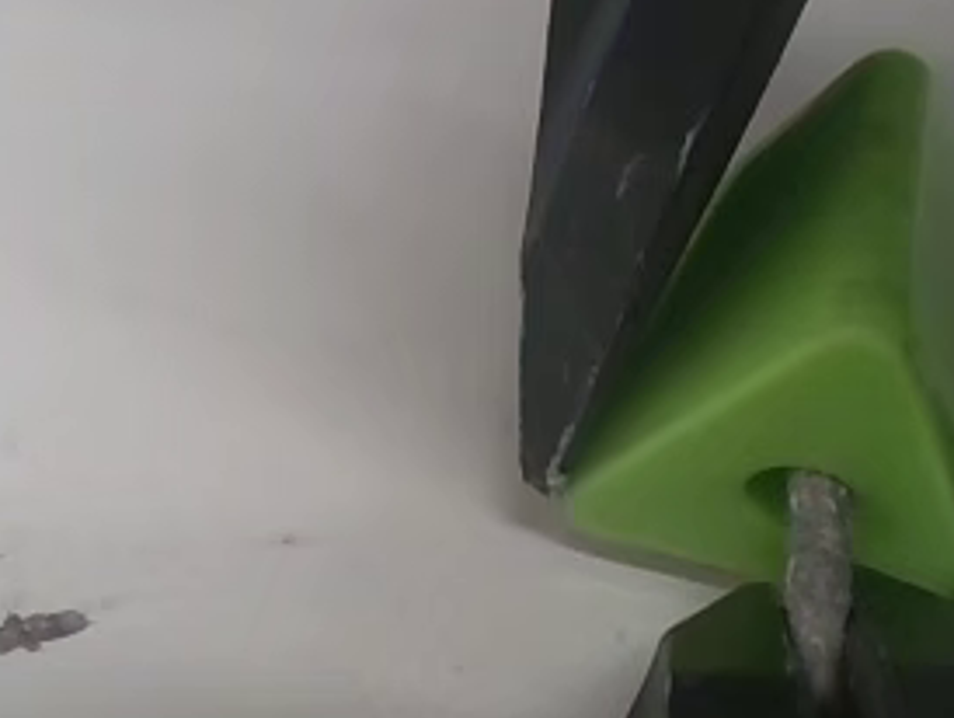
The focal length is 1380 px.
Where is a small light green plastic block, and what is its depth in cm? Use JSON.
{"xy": [819, 343], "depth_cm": 8.7}
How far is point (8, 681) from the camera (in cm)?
9.3
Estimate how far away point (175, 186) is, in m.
0.111
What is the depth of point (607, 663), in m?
0.100
